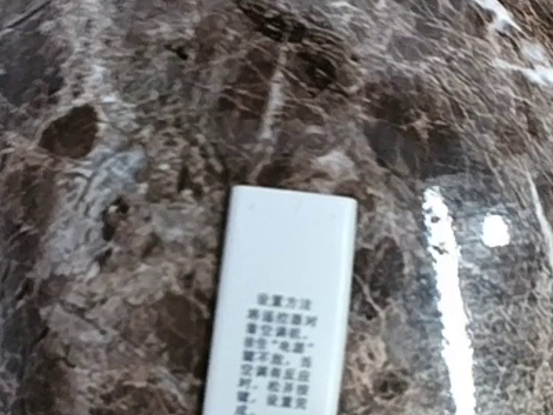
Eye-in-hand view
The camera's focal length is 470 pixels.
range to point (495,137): 0.122 m
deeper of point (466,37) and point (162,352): Point (466,37)
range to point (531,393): 0.102 m
